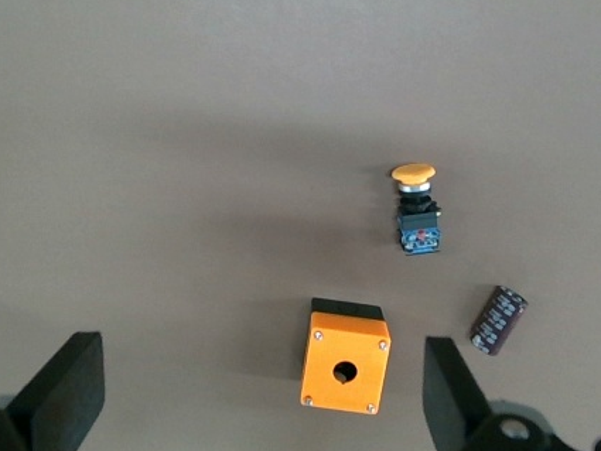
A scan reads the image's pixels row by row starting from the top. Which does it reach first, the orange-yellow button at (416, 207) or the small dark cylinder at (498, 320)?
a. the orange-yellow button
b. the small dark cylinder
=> a
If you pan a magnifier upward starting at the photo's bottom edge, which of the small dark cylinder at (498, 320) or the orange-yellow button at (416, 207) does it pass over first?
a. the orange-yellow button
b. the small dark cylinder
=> b
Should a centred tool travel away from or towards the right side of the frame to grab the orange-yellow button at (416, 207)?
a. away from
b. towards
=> b
